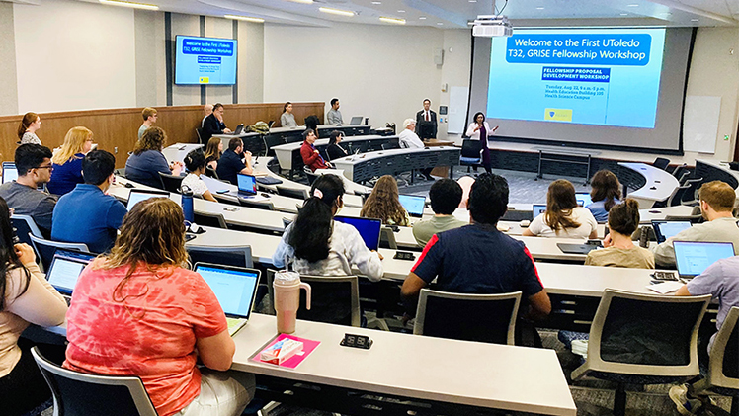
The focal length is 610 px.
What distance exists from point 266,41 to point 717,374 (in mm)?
13404

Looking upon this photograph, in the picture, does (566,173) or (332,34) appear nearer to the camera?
(566,173)

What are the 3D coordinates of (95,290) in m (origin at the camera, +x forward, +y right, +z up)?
(2.04, -0.91, -0.27)

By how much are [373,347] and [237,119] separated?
37.1 ft

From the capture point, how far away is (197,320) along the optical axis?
204 cm

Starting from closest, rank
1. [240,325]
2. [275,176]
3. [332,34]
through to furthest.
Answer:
[240,325] → [275,176] → [332,34]

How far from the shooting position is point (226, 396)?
7.30 ft

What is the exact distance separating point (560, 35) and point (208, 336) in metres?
12.4

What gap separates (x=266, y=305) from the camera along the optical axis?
15.9 ft

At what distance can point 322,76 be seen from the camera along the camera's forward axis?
1520 cm

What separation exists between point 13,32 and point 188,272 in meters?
8.90

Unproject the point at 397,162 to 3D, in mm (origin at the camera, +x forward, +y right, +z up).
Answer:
(10938, 502, 809)

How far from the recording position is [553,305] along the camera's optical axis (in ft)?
12.1

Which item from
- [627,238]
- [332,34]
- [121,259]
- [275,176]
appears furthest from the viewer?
[332,34]

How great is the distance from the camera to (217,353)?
7.00 feet

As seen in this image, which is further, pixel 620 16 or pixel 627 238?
pixel 620 16

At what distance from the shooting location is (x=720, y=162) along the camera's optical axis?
10.3 meters

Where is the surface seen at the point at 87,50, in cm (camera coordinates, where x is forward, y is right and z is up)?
(1055, -485, 270)

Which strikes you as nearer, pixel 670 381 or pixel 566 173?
pixel 670 381

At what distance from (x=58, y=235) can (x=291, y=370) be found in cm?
227

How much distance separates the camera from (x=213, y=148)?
739 centimetres

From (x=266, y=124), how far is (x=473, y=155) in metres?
4.24

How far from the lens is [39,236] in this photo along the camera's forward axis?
4.07 metres
